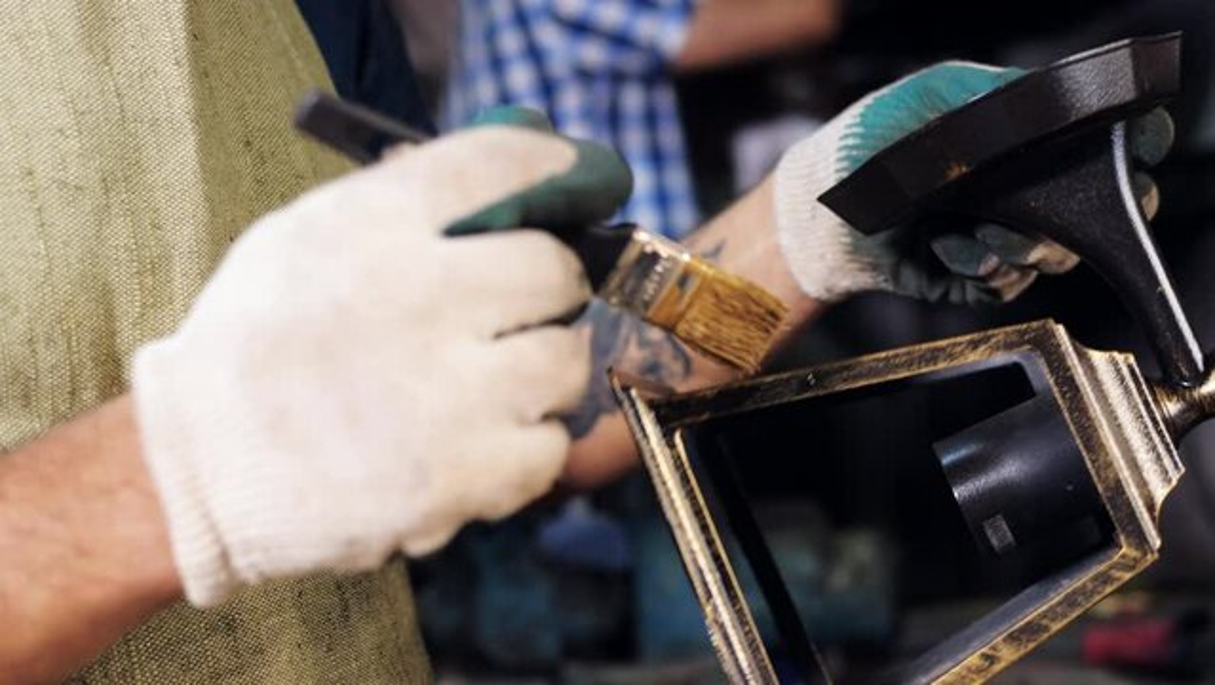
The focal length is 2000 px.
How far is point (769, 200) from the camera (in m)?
0.814
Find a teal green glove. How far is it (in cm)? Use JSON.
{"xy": [904, 250], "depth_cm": 75.1}
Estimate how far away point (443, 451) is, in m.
0.618
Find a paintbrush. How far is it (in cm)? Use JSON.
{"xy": [603, 255], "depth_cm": 65.9}
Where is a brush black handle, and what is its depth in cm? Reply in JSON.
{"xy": [386, 134], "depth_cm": 63.8}
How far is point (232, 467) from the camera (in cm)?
60.5
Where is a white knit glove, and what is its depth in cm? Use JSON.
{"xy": [366, 371], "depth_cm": 61.2}
